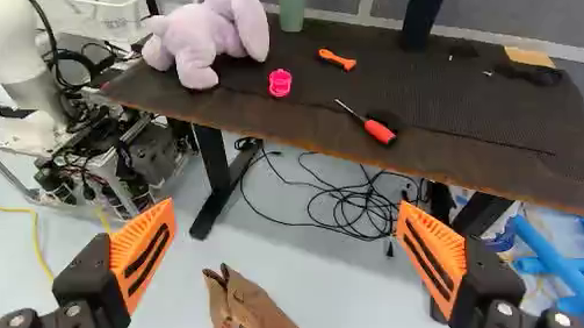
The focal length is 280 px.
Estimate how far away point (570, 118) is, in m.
0.58
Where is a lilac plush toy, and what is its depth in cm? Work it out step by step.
Location: (225, 22)
Edge pixels: (147, 62), (260, 4)
Apparent span = sqrt((260 - 147)^2 + (62 - 4)^2) = 127 px
Actual span ≈ 29.2 cm
Distance = focal length * actual span / apparent span = 280 * 29.2 / 127 = 64.4 cm
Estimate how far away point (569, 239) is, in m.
1.05
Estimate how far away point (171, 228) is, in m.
0.17
